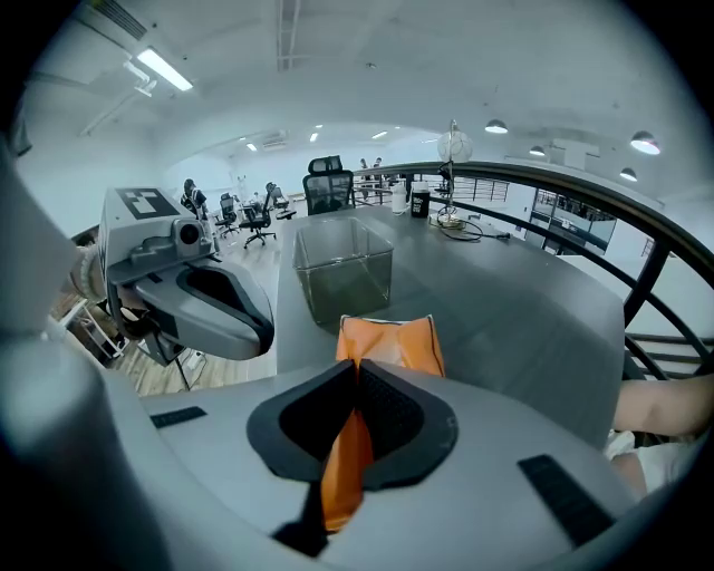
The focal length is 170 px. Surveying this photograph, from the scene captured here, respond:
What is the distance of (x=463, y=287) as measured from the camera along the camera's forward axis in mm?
284

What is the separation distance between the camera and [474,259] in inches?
14.25

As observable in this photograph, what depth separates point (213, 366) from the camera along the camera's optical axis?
1.019 m

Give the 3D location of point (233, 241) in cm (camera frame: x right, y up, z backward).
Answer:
(-289.8, 93.5, -340.6)

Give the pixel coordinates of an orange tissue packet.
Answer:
(391, 339)

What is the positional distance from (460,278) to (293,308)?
0.318m

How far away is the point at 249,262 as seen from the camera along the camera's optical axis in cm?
236.6

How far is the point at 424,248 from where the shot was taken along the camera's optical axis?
43.1 cm

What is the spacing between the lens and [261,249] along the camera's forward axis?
2.757 m

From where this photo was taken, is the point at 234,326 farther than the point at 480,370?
No

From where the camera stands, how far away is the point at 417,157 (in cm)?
377.6

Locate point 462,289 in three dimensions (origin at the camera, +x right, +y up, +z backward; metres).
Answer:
(0.193, -0.015, -0.280)

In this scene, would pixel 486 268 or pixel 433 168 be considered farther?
pixel 433 168

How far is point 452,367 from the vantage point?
0.167 meters

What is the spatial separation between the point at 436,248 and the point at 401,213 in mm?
403

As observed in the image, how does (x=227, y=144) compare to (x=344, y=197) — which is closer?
(x=344, y=197)

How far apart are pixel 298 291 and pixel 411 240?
0.352 meters

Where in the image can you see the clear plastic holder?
[344,269]

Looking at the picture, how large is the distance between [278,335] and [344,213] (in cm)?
78.7
